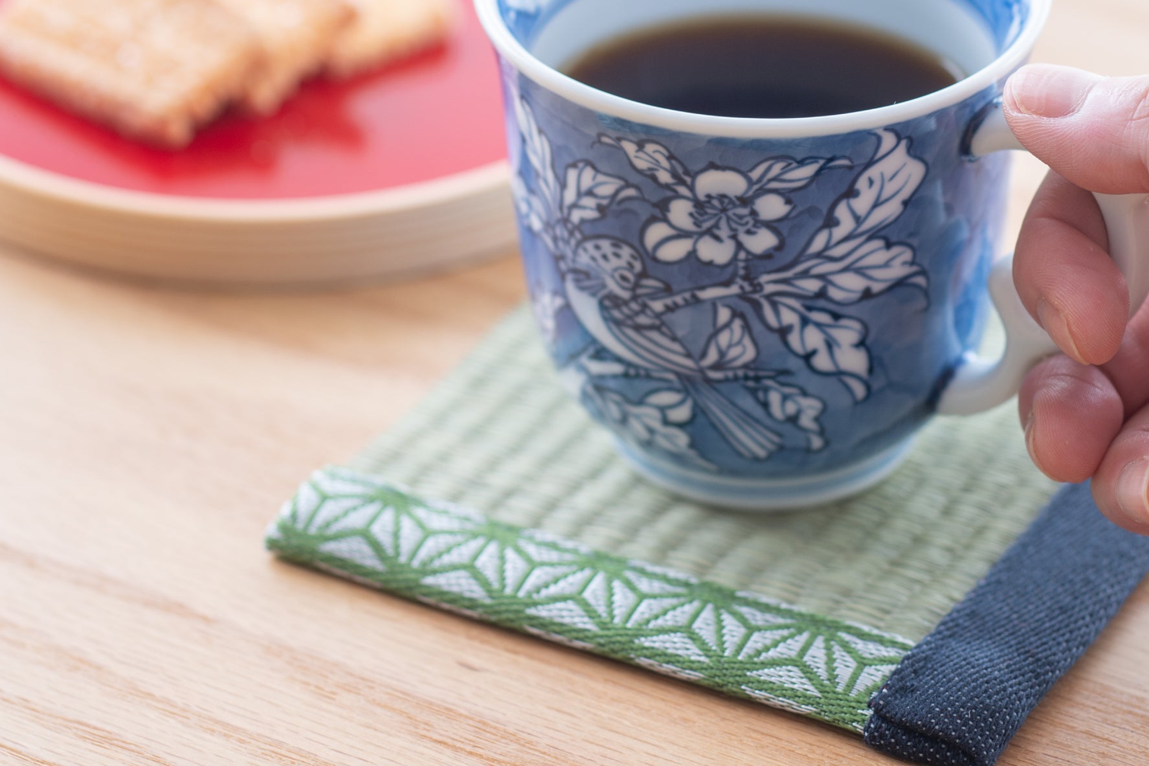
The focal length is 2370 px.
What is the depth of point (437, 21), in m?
0.48
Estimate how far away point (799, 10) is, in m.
0.39
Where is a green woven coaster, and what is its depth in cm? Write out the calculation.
Position in the image: (655, 548)
Endpoints: (292, 496), (979, 574)
Size in the image = sqrt((979 - 292)^2 + (574 - 496)^2) = 691 px
True size ≈ 10.4 cm
Distance = focal length * true size / size in the image = 2370 * 10.4 / 691 = 35.7 cm
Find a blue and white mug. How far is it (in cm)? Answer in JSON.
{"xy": [769, 217], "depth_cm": 32.4}
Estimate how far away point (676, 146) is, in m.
0.32
